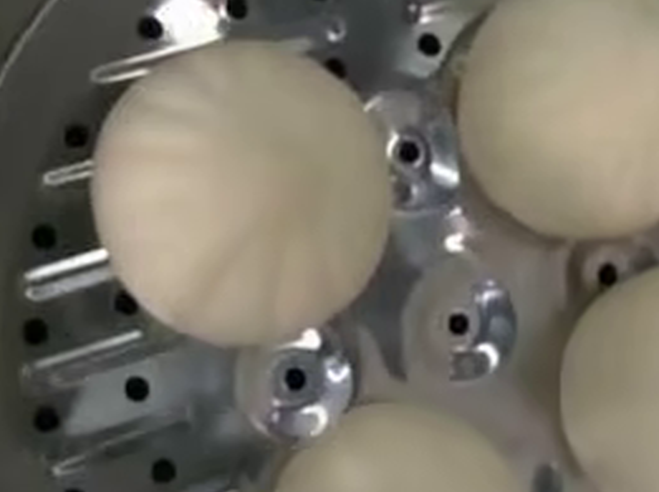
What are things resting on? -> A shiny, perforated metal tray
I'm about to grab the object located at (241, 187). How wide is it? In millimetres, please. Digits only. -> 69
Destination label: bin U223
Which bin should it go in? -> It should go in bin U223.
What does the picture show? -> Several pale, round, dough-like pieces, one with visible pleats, sit spaced apart on a shiny metal surface with small holes.
